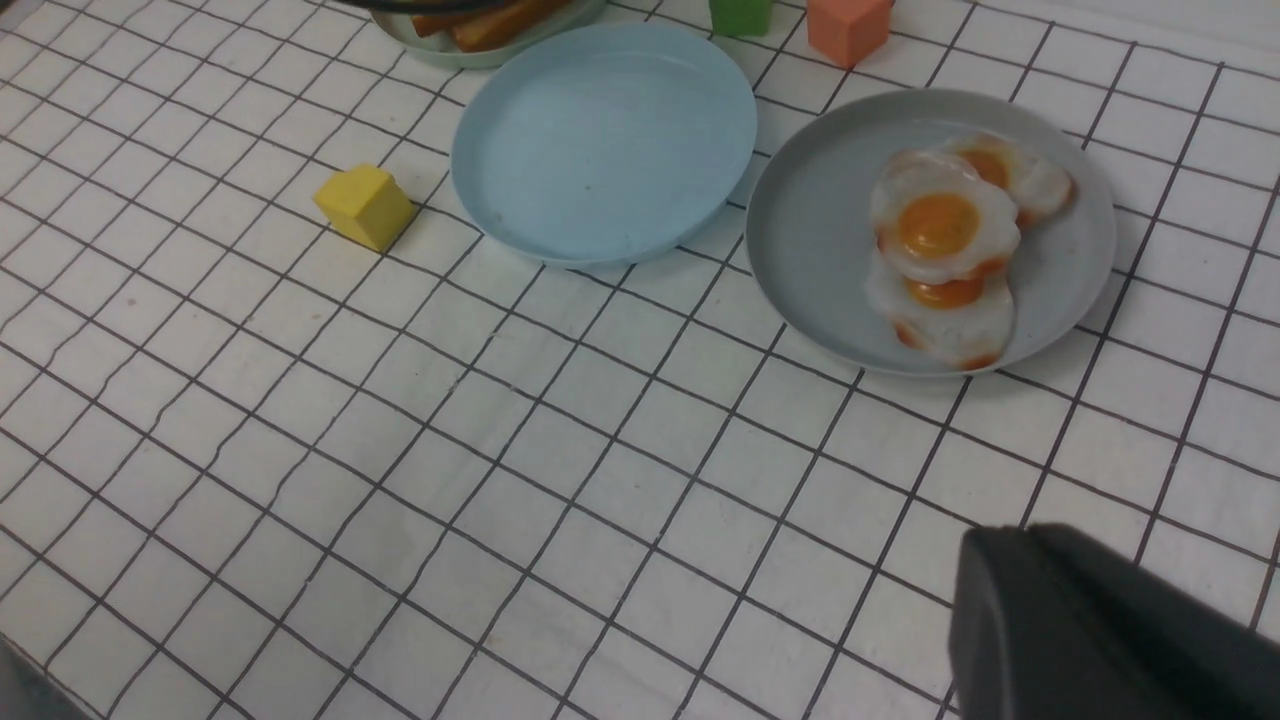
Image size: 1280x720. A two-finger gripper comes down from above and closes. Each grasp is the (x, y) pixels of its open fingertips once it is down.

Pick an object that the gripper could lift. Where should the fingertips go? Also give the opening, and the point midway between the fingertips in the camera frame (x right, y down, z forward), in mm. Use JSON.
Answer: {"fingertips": [[336, 263], [411, 172]], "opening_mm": 76, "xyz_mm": [-174, -98, 558]}

